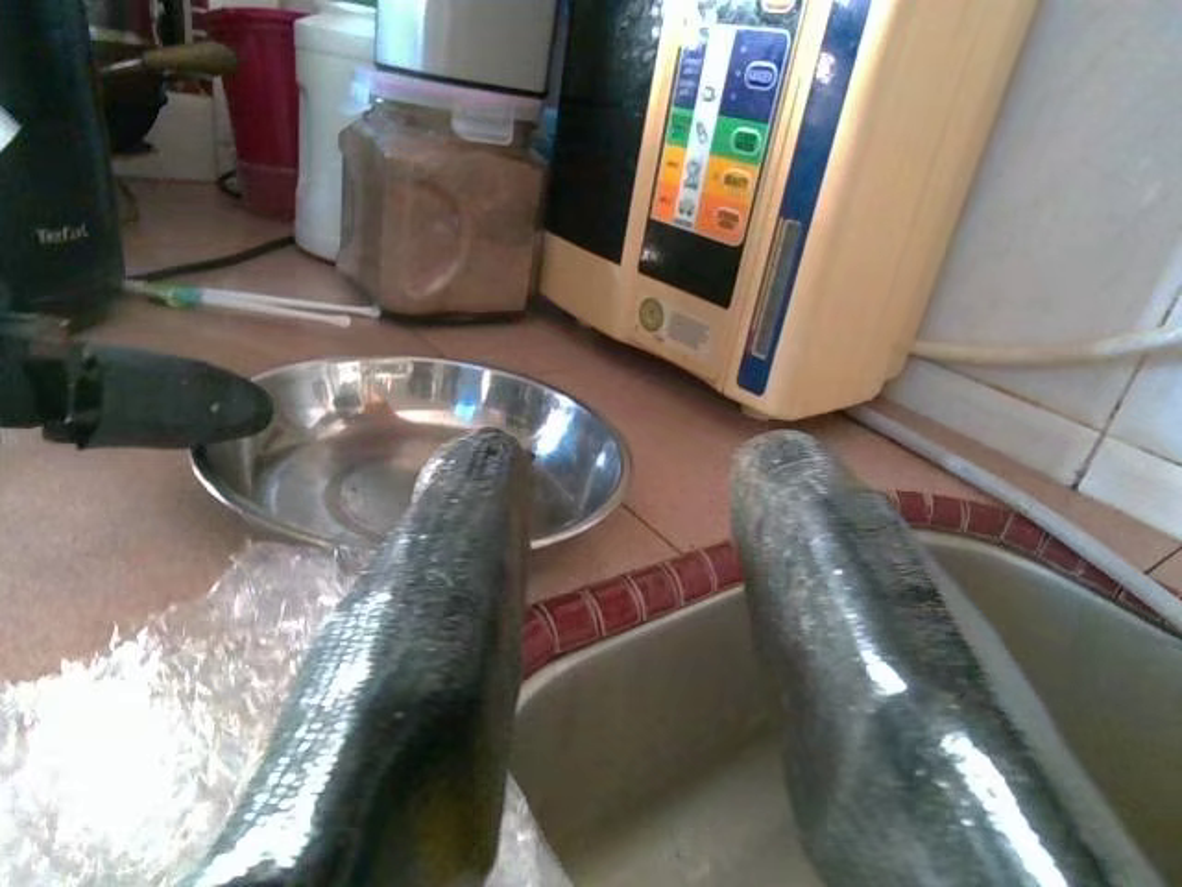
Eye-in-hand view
<question>How wide must the gripper open to fit around the jar at <440, 207>?</question>
<answer>12.7 cm</answer>
<question>The bubble wrap at <133, 747> and the jar at <440, 207>: which is further from the camera?</question>
<answer>the jar</answer>
<question>depth of the metal bowl</question>
<answer>28.9 cm</answer>
